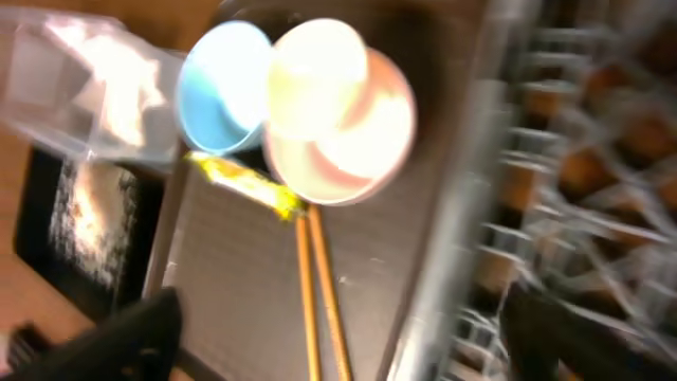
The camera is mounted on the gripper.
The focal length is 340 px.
- How much lateral travel brings the tool tip in line with the light-blue bowl @ (222, 86), in centimetres?
- left: 12.3 cm
- How far must the jaws travel forward to reach the level of the light-blue bowl @ (222, 86), in centimetres?
- approximately 30.5 cm
